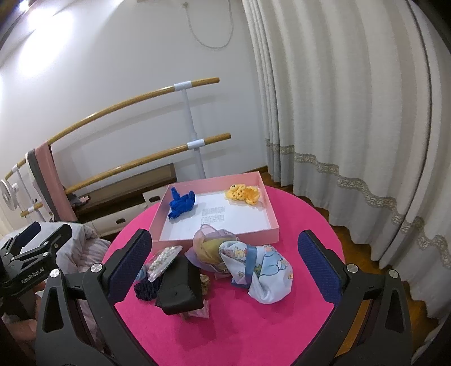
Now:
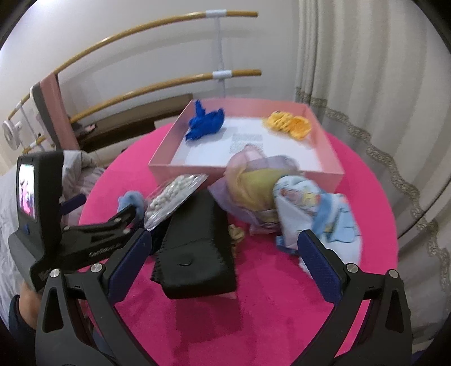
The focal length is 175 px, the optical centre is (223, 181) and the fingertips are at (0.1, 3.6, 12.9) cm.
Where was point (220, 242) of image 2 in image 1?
[192, 284]
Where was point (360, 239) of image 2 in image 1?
[284, 271]
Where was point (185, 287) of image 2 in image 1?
[173, 306]
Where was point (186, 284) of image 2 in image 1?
[174, 305]
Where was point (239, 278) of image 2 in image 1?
[211, 306]
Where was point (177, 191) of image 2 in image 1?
[165, 258]
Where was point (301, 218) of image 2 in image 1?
[238, 264]
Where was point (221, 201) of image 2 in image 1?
[194, 261]
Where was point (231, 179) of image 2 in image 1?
[196, 247]
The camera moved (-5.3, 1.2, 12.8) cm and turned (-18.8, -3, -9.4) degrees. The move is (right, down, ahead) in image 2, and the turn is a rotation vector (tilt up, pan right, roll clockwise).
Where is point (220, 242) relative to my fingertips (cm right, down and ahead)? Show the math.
In image 1: (192, 284)
Lens distortion: too large to triangulate
Estimated depth ≈ 15.6 cm
Right of the camera ≈ -0.3 cm
Down from the camera ≈ 5.7 cm
From the fingertips = (right, down, depth) - fingertips = (-0.3, 5.7, 15.6) - (0.1, 3.6, 12.9) = (-0.4, 2.1, 2.7) cm
Between the fingers? no
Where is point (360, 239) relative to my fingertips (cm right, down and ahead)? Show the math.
In image 1: (284, 271)
Lens distortion: too large to triangulate
Estimated depth ≈ 13.0 cm
Right of the camera ≈ 14.0 cm
Down from the camera ≈ 5.9 cm
From the fingertips = (right, down, depth) - fingertips = (14.0, 5.9, 13.0) - (0.1, 3.6, 12.9) = (13.9, 2.3, 0.1) cm
Between the fingers? no
